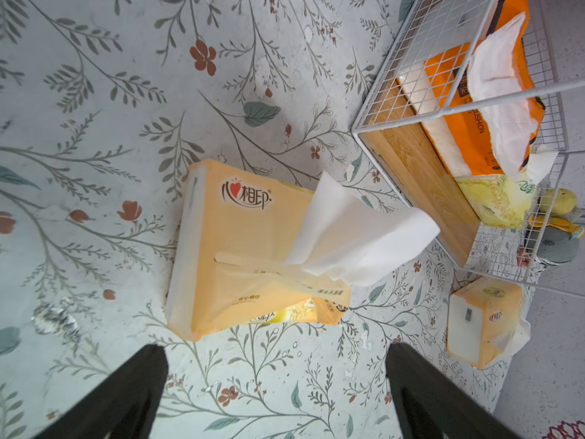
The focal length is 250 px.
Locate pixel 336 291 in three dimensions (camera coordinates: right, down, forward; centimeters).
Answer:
(2.9, 4.4, 16.4)

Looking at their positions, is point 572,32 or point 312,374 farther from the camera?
point 572,32

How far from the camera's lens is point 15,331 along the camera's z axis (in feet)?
0.406

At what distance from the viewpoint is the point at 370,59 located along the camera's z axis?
241mm

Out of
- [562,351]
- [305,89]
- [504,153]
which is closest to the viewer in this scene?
[305,89]

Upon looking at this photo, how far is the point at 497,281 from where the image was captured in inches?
16.72

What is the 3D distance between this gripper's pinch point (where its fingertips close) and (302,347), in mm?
155

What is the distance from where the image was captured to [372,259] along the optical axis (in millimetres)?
146

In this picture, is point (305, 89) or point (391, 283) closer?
point (305, 89)

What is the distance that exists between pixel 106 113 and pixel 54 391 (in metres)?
0.153

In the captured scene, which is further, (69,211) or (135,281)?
(135,281)

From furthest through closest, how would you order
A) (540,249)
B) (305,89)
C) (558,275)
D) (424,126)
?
1. (558,275)
2. (540,249)
3. (424,126)
4. (305,89)

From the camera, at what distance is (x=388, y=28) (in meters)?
0.250

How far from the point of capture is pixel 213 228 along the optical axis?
121 mm

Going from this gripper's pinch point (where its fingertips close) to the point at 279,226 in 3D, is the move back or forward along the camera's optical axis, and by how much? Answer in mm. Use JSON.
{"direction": "forward", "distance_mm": 43}

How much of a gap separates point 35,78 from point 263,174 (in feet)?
0.437

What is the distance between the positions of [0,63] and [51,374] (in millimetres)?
155

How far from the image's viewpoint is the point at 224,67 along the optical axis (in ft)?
0.545

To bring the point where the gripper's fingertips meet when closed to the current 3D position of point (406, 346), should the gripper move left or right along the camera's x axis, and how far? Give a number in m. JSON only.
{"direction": "right", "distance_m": 0.043}

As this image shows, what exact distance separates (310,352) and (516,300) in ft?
1.197

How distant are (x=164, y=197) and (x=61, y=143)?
0.184 feet

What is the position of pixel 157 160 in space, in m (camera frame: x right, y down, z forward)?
(-0.085, -0.035, 0.151)

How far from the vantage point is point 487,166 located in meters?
0.270

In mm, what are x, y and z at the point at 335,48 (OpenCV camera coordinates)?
(37, -140, 216)

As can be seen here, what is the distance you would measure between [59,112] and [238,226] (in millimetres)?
109

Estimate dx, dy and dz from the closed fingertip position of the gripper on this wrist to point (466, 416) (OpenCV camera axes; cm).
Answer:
(4.5, -0.6, -3.6)

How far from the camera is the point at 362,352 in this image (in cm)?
28.7
